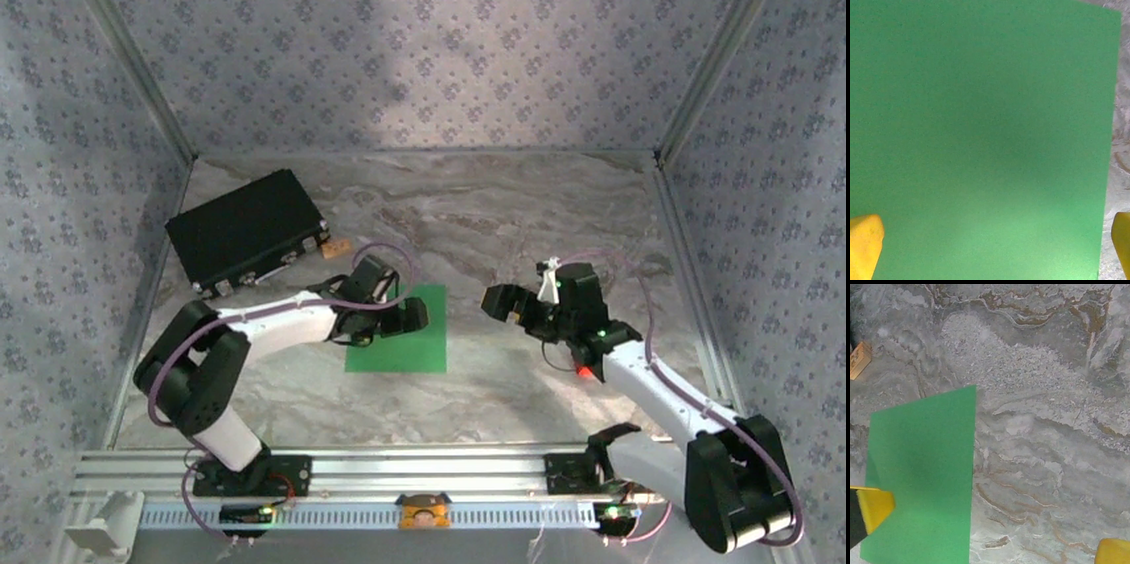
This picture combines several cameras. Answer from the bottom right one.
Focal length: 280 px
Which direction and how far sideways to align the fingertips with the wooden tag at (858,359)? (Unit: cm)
14.7 cm left, approximately.
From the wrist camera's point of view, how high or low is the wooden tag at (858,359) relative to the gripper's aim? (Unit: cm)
About 2.3 cm up.
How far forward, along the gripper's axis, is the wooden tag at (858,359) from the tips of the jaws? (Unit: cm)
Roughly 34.9 cm.
